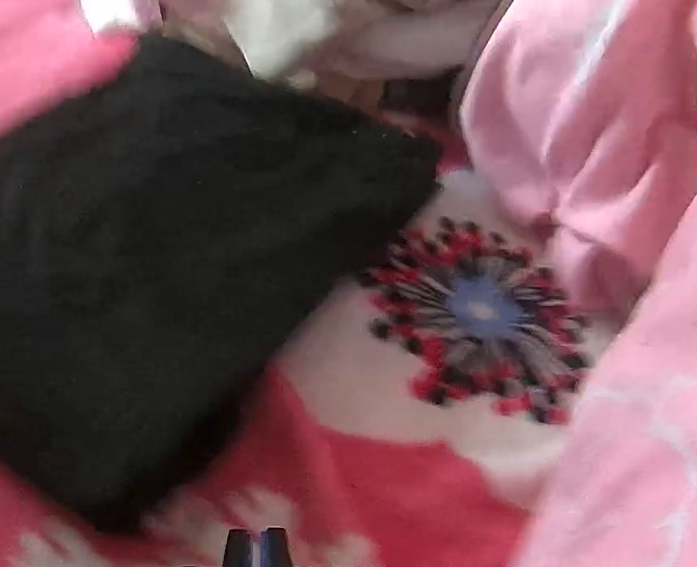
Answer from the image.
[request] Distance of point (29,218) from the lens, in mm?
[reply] Roughly 254 mm from the viewpoint.
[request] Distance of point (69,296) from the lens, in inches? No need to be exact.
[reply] 9 in from the camera.
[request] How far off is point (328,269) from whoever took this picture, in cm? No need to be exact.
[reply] That's 29 cm.
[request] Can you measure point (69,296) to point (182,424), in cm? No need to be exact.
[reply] Roughly 7 cm in a straight line.
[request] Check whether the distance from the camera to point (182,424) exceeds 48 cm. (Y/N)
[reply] N
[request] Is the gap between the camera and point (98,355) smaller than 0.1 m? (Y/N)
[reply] N
